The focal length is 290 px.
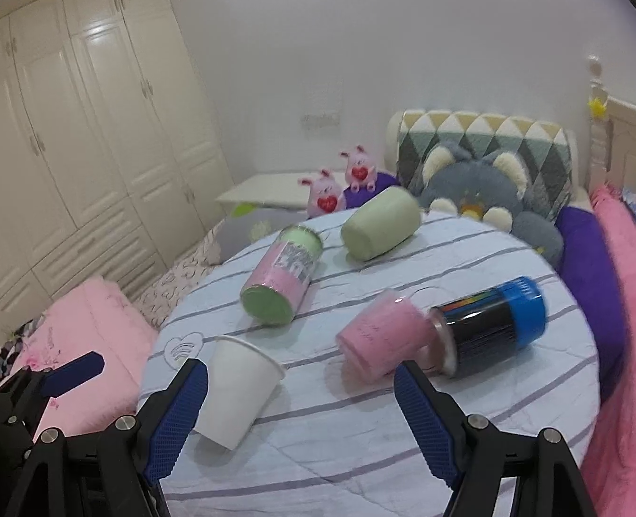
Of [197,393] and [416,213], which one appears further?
[416,213]

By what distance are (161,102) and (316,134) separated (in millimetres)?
1109

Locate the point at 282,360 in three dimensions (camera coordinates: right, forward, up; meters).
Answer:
(-0.037, 0.292, -0.106)

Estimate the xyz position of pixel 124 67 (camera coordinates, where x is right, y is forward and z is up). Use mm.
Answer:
(-1206, 1279, 1294)

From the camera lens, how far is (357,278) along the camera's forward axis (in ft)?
1.241

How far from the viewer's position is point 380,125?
49.11 inches

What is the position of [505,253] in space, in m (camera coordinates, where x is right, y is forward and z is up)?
(0.261, 0.345, 0.013)

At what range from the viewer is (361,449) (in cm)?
19.3

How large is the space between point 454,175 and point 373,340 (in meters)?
0.785

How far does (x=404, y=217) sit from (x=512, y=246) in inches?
6.77

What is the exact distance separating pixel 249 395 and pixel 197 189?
2.006m

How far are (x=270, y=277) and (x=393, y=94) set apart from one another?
1161mm

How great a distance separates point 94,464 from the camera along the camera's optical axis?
48 mm

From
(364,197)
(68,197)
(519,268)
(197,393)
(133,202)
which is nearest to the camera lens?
(197,393)

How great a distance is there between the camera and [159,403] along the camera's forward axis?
76mm

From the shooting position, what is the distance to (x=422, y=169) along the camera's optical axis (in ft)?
3.104

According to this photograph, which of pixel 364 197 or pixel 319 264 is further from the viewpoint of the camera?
pixel 364 197

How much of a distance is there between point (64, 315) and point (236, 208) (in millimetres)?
1013

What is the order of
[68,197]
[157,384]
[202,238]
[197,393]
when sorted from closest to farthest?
1. [197,393]
2. [157,384]
3. [68,197]
4. [202,238]

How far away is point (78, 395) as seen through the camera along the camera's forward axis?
1.638 feet

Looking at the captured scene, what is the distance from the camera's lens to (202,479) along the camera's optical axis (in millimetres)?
185

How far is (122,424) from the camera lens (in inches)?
2.44

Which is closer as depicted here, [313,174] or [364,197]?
[364,197]
